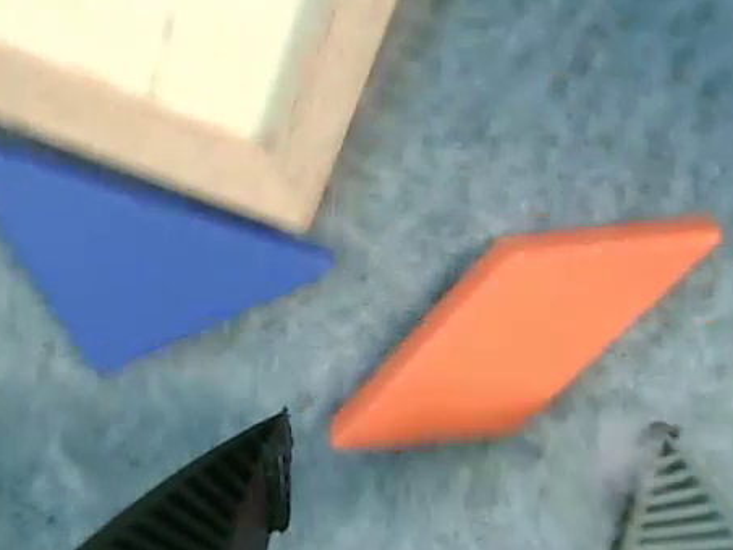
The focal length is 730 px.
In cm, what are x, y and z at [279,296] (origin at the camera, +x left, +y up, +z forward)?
(1.5, -0.4, 12.2)

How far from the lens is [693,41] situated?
0.118 metres

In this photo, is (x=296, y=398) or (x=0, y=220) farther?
(x=296, y=398)

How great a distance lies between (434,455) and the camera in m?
0.145

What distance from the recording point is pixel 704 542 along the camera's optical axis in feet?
0.295

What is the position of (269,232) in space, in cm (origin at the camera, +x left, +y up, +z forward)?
(1.6, 0.7, 12.0)

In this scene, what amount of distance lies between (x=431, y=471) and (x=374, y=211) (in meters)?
0.056

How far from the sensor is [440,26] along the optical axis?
0.116 meters

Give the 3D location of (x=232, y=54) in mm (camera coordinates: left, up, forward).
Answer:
(21, 34, 114)

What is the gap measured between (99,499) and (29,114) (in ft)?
0.265

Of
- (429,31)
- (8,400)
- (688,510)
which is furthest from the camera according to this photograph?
(8,400)

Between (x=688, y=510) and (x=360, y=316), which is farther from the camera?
(x=360, y=316)

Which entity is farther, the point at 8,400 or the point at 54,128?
the point at 8,400

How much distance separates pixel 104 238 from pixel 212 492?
45 mm

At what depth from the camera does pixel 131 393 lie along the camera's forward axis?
0.139 metres

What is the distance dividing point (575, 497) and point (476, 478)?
2.1 cm

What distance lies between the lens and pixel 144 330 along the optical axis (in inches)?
4.86

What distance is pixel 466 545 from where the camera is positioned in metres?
0.154

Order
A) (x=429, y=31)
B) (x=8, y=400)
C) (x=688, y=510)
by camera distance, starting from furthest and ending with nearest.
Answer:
(x=8, y=400) > (x=429, y=31) > (x=688, y=510)

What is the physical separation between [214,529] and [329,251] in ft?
0.166

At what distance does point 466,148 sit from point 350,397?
5.1 centimetres

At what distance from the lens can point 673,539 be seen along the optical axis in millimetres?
90

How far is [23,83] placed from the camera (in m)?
0.109
